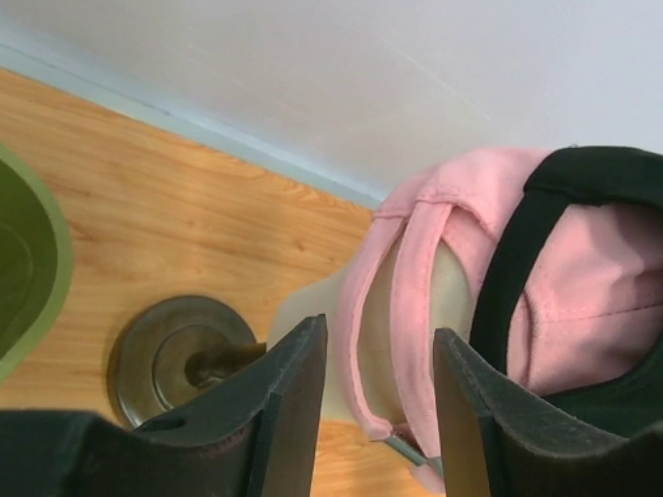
### If the gripper's shell got scuffed by the pink hat near (598,301), which side, left or right in the camera's view, would the scuff least likely be on?
left

### If a perception system reported the pink hat near (598,301)'s side relative to the gripper in the camera view without error, which side would it report, left or right?
right

